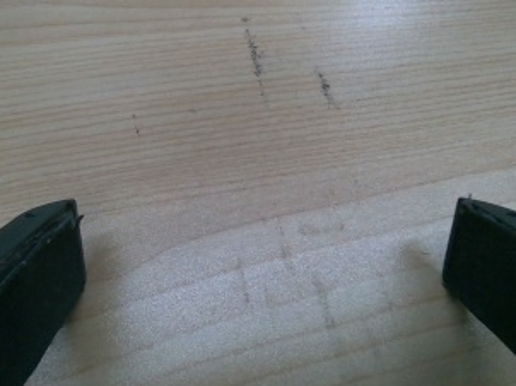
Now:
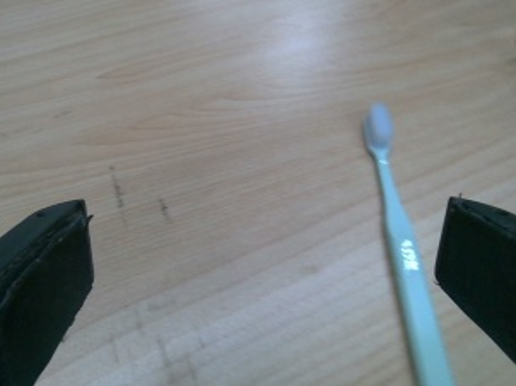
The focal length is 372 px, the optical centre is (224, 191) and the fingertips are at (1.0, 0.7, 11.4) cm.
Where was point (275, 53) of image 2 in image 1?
out of view
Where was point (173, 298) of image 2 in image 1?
[341, 221]
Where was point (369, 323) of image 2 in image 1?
out of view
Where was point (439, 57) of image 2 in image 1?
out of view
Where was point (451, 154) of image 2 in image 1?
out of view
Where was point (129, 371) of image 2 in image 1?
[265, 322]
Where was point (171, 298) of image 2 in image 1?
[338, 220]
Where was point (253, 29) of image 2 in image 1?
out of view
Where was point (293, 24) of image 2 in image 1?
out of view
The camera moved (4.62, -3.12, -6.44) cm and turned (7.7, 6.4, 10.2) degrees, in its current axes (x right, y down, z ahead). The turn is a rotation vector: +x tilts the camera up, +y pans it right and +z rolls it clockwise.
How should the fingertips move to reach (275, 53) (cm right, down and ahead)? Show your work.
In image 1: out of view, so can't triangulate
Depth by eye ≈ 26.8 cm
Right of the camera = (x - centre x) × depth / focal length = (275 - 224) × 26.8 / 372 = 3.7 cm
Down from the camera = (y - centre y) × depth / focal length = (53 - 191) × 26.8 / 372 = -9.9 cm
Offset = (right, down, depth) - fingertips = (3.7, -9.9, 26.8) - (1.0, 0.7, 11.4) = (2.7, -10.6, 15.4) cm
Between the fingers? no
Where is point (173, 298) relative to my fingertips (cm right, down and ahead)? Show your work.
In image 1: (341, 221)
Lens distortion: small
Without the rotation = (341, 221) rotated by (-7.7, -6.4, -10.2) degrees = (306, 253)
Disparity in x = 306 - 173 = 133 px
Pixels from centre = 306 - 224 = 82 px
Depth = (focal length × move right - pixels from centre × move ahead) / disparity = (372 × 4.62 - 82 × (-6.44)) / 133 = (1718.64 - (-528.08)) / 133 = 2246.72 / 133 = 16.9 cm
Right of the camera = (x - centre x) × depth / focal length = (173 - 224) × 16.9 / 372 = -2.3 cm
Down from the camera = (y - centre y) × depth / focal length = (298 - 191) × 16.9 / 372 = 4.9 cm
Offset = (right, down, depth) - fingertips = (-2.3, 4.9, 16.9) - (1.0, 0.7, 11.4) = (-3.3, 4.2, 5.5) cm
Between the fingers? no
